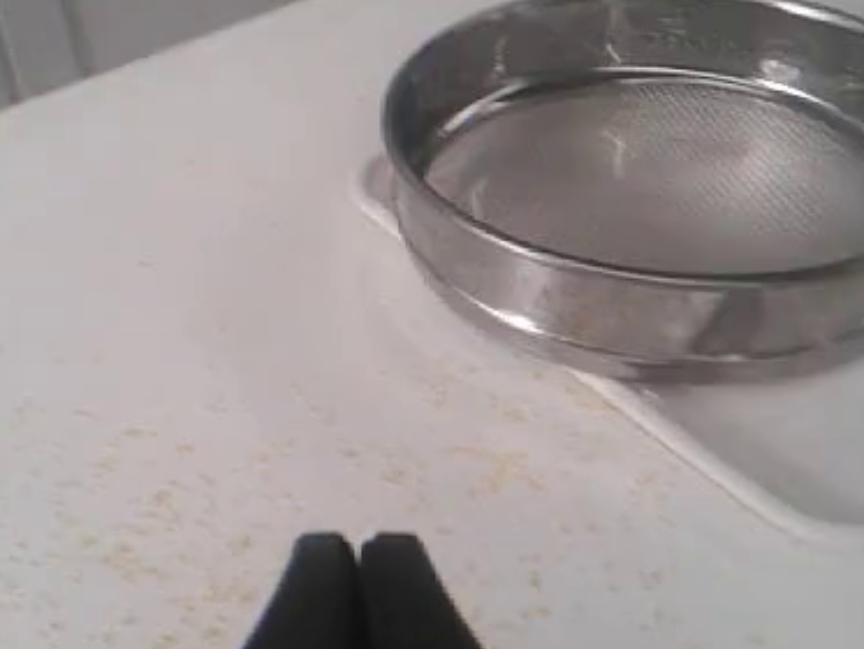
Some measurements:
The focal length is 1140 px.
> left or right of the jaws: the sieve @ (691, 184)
Right.
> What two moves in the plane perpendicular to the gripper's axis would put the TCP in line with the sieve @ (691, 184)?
Right: 0.136 m; down: 0.038 m.
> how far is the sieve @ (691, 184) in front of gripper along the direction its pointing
0.337 m.
